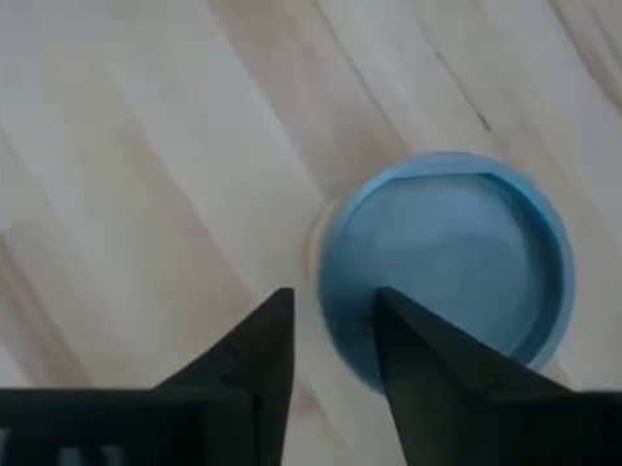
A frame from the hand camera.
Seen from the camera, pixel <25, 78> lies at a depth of 13.5 cm.
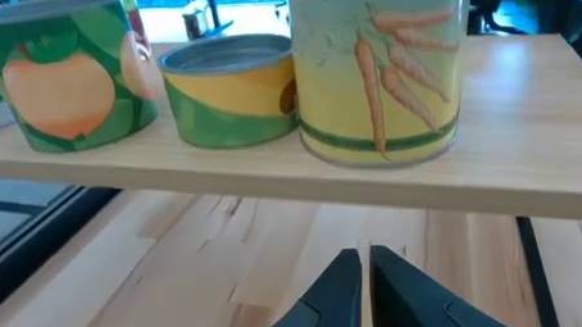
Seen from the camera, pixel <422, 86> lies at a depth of 13.7 cm.
